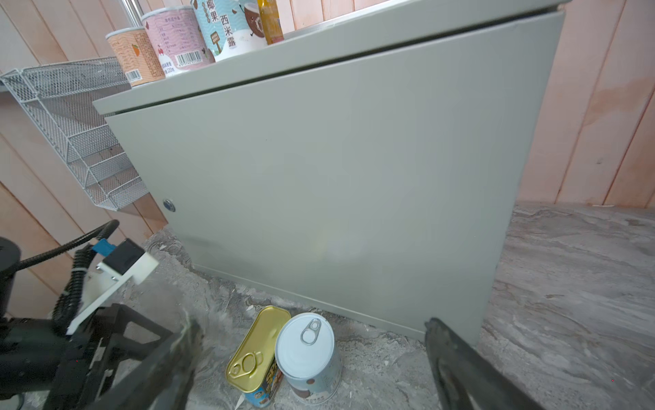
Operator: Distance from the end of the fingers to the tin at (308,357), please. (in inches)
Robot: 8.3 in
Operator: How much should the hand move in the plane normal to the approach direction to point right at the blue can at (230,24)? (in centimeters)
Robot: Left by 8.3 cm; up by 13.5 cm
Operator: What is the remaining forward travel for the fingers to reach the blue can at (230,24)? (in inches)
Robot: 9.4 in
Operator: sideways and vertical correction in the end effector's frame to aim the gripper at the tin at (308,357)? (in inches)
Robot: Left by 0.1 in; down by 7.3 in
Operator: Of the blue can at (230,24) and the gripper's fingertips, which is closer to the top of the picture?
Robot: The blue can at (230,24)
